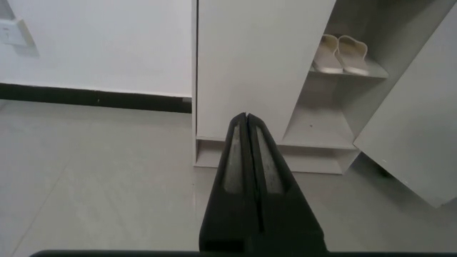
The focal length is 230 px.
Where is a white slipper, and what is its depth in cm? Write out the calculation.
Pixel: (353, 48)
Endpoints: (335, 55), (365, 55)
Span in the image = 365 - 335 = 30 px
Actual span ≈ 8.8 cm
Distance from the camera = focal length × actual span / span in the image = 230 × 8.8 / 30 = 67.5 cm
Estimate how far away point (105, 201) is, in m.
0.689
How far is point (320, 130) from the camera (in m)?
0.775
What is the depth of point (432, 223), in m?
0.747
